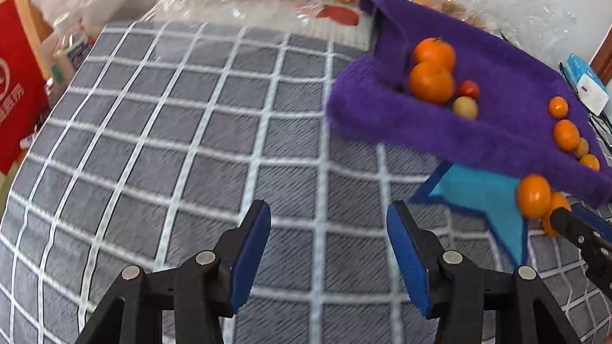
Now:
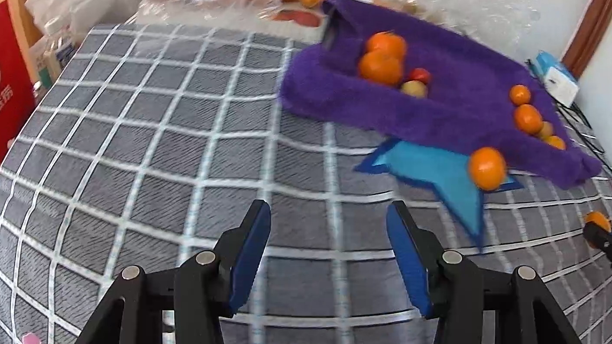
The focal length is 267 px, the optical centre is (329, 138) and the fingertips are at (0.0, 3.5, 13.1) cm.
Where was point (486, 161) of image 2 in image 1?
[534, 191]
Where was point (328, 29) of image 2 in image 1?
[373, 33]
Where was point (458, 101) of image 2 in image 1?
[504, 119]
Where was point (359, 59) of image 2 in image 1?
[409, 70]
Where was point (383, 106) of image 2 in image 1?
[439, 130]
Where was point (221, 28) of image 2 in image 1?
[253, 28]
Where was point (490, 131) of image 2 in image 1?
[535, 155]
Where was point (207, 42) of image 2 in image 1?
[238, 44]
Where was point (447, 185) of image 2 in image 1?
[495, 212]
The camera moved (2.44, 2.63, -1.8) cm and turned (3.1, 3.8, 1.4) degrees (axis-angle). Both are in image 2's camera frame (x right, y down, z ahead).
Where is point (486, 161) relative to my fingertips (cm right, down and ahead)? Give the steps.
In image 1: (534, 191)
Lens distortion: too large to triangulate
Depth by eye ≈ 18.5 cm
Right of the camera ≈ 12.5 cm
Down from the camera ≈ 1.8 cm
Offset = (right, down, depth) - fingertips = (12.5, 1.8, 18.5) - (0.0, 3.5, 13.1) = (12.5, -1.7, 5.4) cm
Is that point where the fingertips would close? no
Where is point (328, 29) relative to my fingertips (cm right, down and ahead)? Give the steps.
In image 1: (373, 33)
Lens distortion: too large to triangulate
Depth by eye ≈ 26.6 cm
Right of the camera ≈ -0.1 cm
Down from the camera ≈ -11.5 cm
Offset = (right, down, depth) - fingertips = (-0.1, -11.5, 26.6) - (0.0, 3.5, 13.1) = (-0.1, -15.0, 13.5) cm
Is that point where the fingertips would close? no
